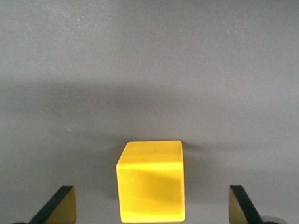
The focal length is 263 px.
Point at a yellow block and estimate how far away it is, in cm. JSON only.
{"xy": [151, 183], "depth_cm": 19.5}
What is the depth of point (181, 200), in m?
0.198
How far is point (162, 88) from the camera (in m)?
0.232
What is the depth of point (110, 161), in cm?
24.6
